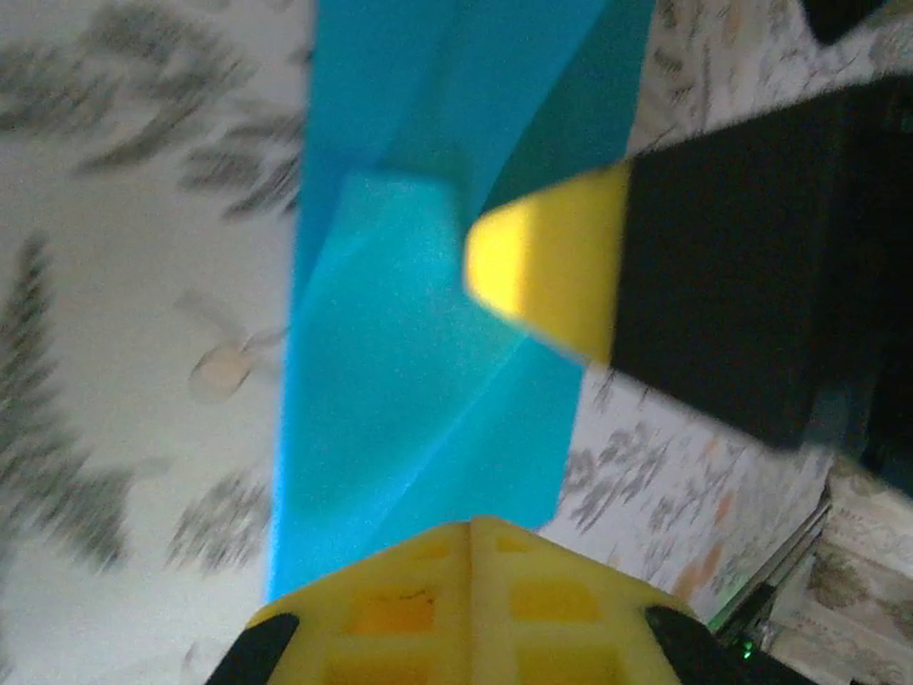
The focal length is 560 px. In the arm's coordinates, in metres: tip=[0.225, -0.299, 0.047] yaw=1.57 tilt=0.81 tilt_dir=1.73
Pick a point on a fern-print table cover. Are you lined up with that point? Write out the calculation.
Fern-print table cover: at (153, 114)
Going straight down, the gripper lands at: (358, 475)
Error right in the image ≈ -0.027 m
Error up in the image ≈ 0.069 m
Image right, in the arm's axes = (cos(yaw), sin(yaw)) = (cos(1.57), sin(1.57)) = (0.001, 1.000)
Image up, in the arm's axes = (-sin(yaw), cos(yaw)) = (-1.000, 0.001)
Move = error right × image right + error up × image up = -0.027 × (0.001, 1.000) + 0.069 × (-1.000, 0.001) = (-0.069, -0.027) m
Goal = tip + move = (0.225, -0.299) + (-0.069, -0.027) = (0.156, -0.326) m
Length of the move = √((-0.069)² + (-0.027)²) = 0.074 m
Lined up (within 0.02 m)? 0.074 ≥ 0.02, so no
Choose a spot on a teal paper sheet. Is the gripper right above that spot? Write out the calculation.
Teal paper sheet: at (430, 414)
Going straight down, the gripper lands at: (358, 475)
Error right in the image ≈ 0.020 m
Error up in the image ≈ 0.007 m
Image right, in the arm's axes = (cos(yaw), sin(yaw)) = (cos(1.57), sin(1.57)) = (0.001, 1.000)
Image up, in the arm's axes = (-sin(yaw), cos(yaw)) = (-1.000, 0.001)
Move = error right × image right + error up × image up = 0.020 × (0.001, 1.000) + 0.007 × (-1.000, 0.001) = (-0.007, 0.020) m
Goal = tip + move = (0.225, -0.299) + (-0.007, 0.020) = (0.218, -0.279) m
Length of the move = √((-0.007)² + 0.020²) = 0.021 m
Lined up (within 0.02 m)? 0.021 ≥ 0.02, so no
